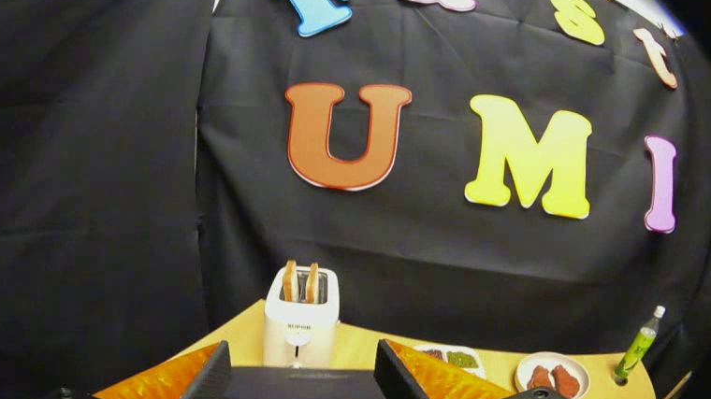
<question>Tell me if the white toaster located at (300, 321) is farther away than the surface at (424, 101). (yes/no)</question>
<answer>no</answer>
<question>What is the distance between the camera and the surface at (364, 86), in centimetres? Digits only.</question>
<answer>66.5</answer>
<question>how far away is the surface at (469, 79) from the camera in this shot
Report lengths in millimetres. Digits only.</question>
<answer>632</answer>
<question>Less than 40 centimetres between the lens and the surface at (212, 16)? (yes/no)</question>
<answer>no</answer>
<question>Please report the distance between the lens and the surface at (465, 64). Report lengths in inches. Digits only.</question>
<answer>24.9</answer>
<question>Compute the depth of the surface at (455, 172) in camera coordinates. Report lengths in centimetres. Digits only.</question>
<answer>63.1</answer>
